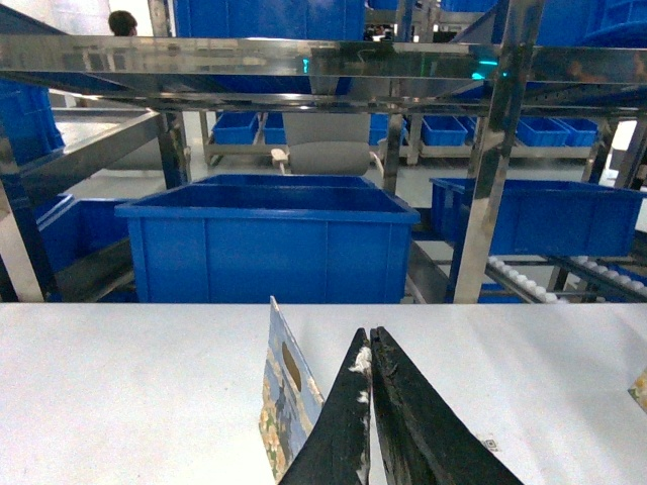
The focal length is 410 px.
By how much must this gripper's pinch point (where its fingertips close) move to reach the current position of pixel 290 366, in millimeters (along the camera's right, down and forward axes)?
(-41, 63, 200)

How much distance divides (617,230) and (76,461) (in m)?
1.170

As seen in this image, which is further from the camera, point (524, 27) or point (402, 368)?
point (524, 27)

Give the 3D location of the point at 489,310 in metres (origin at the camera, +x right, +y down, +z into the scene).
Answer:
(0.223, 0.086, 0.587)

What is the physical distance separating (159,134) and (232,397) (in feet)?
3.003

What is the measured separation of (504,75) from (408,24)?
0.681 meters

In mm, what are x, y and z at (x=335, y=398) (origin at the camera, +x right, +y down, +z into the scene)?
(0, 27, 75)

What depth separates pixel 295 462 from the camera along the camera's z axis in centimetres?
6.3

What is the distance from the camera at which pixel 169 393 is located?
441mm

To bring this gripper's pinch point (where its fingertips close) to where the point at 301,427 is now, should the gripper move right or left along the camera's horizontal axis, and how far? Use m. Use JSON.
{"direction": "left", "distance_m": 0.032}

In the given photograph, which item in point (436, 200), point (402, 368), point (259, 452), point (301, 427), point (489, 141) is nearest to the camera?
point (402, 368)

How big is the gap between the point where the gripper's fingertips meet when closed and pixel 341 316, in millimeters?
473

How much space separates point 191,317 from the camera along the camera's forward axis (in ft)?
1.835

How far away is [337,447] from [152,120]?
3.852 feet

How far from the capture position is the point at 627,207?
998mm

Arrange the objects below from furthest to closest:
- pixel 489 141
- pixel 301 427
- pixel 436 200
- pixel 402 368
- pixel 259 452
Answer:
1. pixel 436 200
2. pixel 489 141
3. pixel 259 452
4. pixel 301 427
5. pixel 402 368

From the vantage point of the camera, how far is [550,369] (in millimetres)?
487

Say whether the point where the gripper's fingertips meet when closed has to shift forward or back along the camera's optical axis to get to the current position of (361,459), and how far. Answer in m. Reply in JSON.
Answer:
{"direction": "back", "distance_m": 0.037}

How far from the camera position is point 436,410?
0.236 ft

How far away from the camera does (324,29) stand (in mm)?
709

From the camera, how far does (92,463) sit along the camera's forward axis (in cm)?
36.4

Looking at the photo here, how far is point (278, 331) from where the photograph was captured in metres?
0.327

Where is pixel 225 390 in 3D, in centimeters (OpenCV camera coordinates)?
(-12.0, 15.4, 44.6)

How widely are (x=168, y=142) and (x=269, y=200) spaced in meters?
0.446

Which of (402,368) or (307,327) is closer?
(402,368)

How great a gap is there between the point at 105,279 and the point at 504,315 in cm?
75.1
